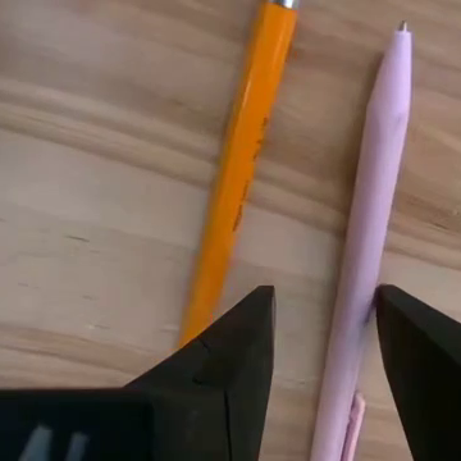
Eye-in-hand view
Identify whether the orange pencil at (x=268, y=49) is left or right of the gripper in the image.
The answer is left.
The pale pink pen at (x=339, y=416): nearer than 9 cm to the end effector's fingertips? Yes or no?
Yes
